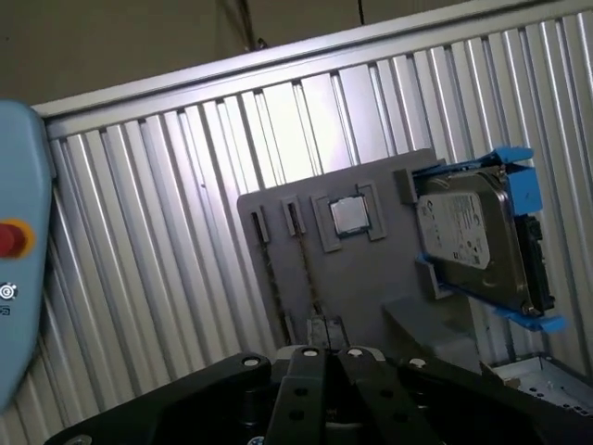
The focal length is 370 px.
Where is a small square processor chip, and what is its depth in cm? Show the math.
Position in the image: (349, 215)
Edge pixels: (345, 197), (354, 231)
Size in the image = √((354 − 345)² + (231 − 197)²) = 35 px
Actual size ≈ 3.4 cm
Distance = focal length × actual size / size in the image = 370 × 3.4 / 35 = 35.9 cm
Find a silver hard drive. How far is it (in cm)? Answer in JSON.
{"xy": [469, 233], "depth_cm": 27.3}
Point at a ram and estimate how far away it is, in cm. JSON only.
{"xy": [270, 273], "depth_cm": 36.7}
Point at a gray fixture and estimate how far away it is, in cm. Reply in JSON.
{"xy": [361, 279], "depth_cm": 37.2}
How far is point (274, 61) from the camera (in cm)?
35.9
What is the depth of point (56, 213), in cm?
36.3
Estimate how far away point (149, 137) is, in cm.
36.5
